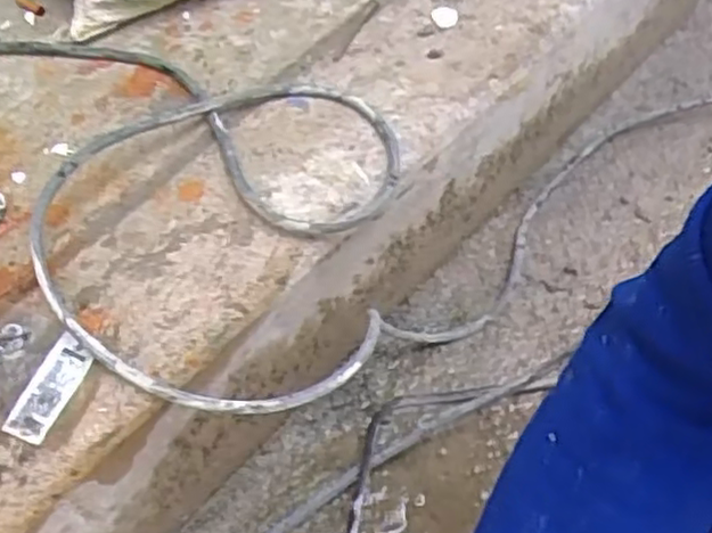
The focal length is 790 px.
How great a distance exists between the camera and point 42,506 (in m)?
0.413

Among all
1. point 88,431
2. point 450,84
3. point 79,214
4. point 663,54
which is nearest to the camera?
point 88,431

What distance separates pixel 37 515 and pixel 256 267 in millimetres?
189

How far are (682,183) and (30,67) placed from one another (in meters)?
0.565

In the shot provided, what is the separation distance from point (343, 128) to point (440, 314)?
20.5 centimetres

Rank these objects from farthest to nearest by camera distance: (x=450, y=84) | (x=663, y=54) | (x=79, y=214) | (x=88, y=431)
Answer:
(x=663, y=54) → (x=450, y=84) → (x=79, y=214) → (x=88, y=431)

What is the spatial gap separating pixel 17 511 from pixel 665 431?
1.059 ft

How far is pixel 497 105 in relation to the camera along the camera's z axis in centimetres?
58.5

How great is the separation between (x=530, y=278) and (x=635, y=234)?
0.341 ft

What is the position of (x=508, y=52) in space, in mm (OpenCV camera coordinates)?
(110, -154, 581)

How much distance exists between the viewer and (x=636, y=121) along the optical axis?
2.524ft

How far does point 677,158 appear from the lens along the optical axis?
751mm

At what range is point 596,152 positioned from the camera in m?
0.764

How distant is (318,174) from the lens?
0.524 metres

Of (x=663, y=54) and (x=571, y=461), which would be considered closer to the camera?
(x=571, y=461)

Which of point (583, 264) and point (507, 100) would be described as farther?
point (583, 264)

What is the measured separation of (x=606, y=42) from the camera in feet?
2.267

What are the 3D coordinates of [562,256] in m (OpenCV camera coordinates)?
(0.180, -0.008, 0.703)

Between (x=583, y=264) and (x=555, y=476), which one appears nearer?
(x=555, y=476)

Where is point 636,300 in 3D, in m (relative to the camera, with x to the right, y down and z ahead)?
(0.109, 0.013, 0.313)

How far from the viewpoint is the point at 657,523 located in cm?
31.5

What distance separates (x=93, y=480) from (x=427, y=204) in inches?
12.01

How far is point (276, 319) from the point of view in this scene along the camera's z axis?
505 millimetres
